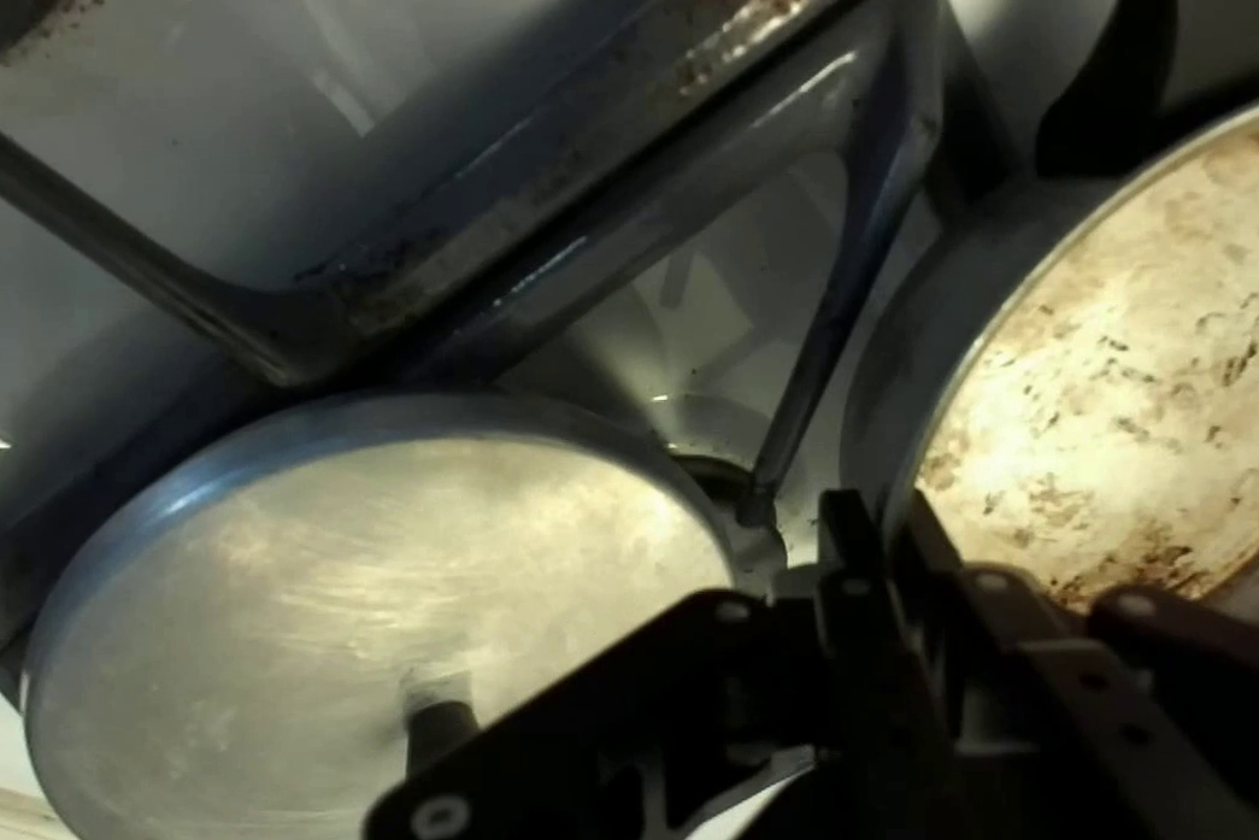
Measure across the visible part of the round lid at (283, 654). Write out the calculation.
True span ≈ 13.7 cm
Edges: (65, 822), (591, 418)
Span in pixels = √((591 - 65)² + (822 - 418)²) = 663 px
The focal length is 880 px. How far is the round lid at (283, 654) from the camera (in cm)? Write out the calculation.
Distance from the camera = focal length × true span / span in pixels = 880 × 13.7 / 663 = 18.2 cm
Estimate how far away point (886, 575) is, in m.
0.132
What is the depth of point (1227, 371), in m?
0.219
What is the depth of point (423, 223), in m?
0.167
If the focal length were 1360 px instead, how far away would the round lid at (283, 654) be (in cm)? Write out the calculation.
Distance from the camera = focal length × true span / span in pixels = 1360 × 13.7 / 663 = 28.1 cm
